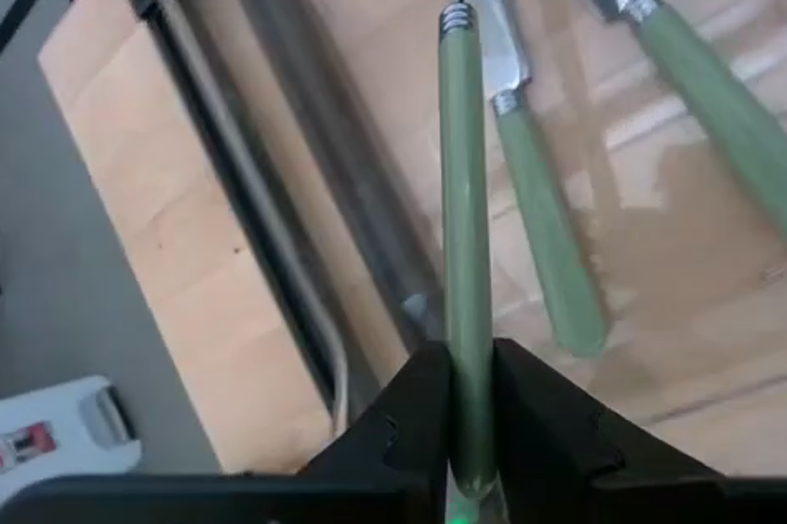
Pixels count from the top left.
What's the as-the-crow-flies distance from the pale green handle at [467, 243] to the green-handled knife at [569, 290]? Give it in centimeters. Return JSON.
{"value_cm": 11.9}
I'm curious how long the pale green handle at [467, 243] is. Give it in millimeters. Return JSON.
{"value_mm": 95}
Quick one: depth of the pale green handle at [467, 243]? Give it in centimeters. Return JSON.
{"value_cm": 10.4}
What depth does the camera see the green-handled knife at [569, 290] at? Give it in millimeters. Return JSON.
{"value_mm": 211}
